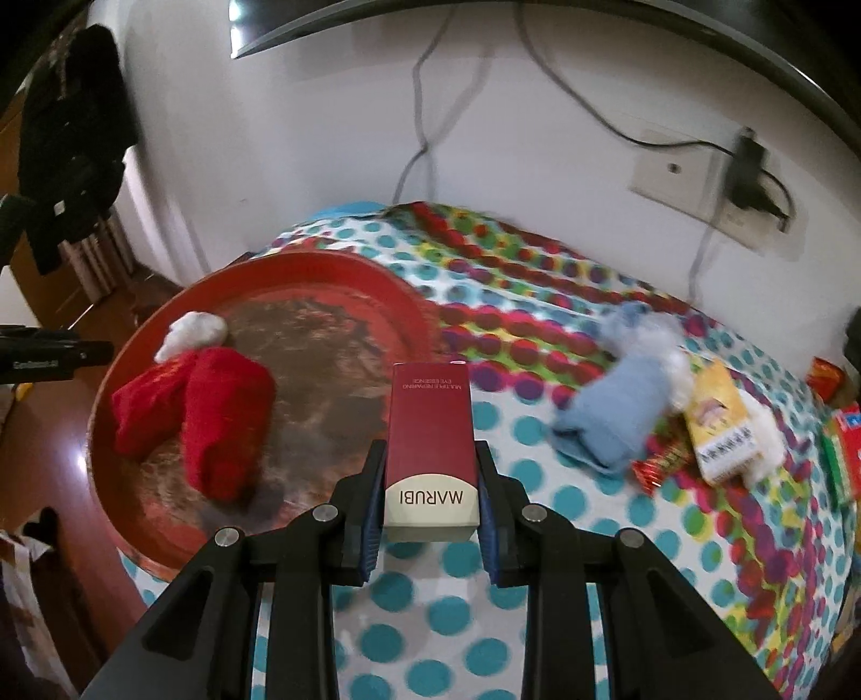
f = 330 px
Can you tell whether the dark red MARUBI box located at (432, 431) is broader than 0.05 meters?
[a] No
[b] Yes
a
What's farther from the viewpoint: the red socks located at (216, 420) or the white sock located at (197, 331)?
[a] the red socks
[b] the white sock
b
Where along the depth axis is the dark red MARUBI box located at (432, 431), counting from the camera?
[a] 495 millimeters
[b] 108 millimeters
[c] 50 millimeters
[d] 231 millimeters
b
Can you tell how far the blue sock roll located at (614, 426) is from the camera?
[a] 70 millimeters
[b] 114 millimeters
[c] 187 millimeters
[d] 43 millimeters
c
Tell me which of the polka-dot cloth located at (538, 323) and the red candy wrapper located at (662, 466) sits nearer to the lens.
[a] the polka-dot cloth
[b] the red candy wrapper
b
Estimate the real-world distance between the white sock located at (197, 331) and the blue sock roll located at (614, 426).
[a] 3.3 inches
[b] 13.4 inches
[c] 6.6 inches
b
